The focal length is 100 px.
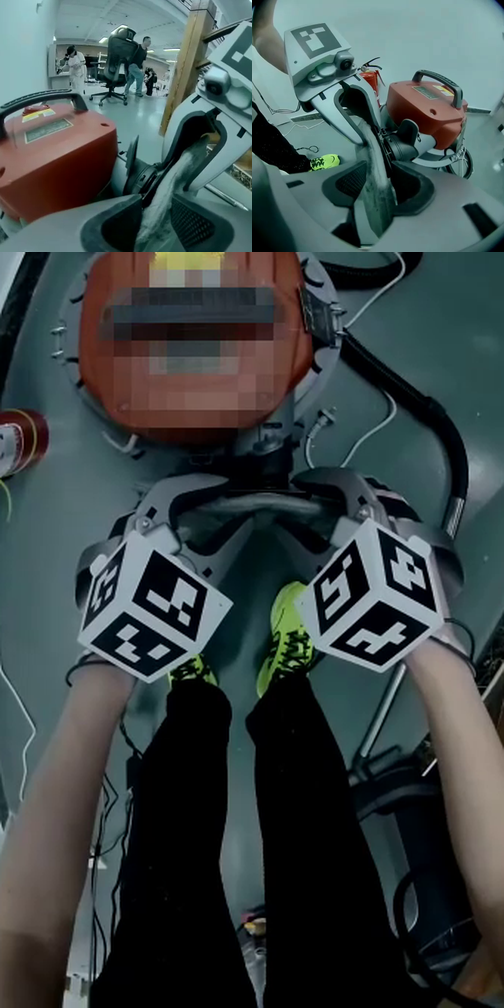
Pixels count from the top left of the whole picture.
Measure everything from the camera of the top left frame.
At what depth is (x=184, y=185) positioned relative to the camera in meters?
0.100

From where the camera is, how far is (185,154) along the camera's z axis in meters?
0.116

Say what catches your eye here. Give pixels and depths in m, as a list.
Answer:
- office chair [118, 54]: 1.460 m

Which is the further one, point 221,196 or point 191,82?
point 191,82

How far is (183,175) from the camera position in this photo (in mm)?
102

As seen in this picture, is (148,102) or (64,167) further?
(148,102)

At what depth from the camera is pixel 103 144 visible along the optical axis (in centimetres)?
11.8

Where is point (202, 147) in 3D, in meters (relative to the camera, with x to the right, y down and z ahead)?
(0.100, 0.027, 0.114)

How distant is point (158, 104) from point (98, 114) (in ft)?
7.499

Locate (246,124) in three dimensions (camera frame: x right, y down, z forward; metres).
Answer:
(0.115, -0.007, 0.062)

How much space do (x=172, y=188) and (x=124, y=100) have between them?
6.164ft

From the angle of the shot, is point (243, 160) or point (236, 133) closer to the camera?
point (236, 133)

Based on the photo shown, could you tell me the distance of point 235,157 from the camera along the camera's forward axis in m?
0.065

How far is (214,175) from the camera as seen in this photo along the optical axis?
76 millimetres

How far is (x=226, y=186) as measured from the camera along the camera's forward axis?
0.427m

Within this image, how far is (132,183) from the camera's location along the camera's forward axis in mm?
117

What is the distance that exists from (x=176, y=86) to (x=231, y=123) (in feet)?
2.709

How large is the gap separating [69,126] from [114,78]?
163.2 cm
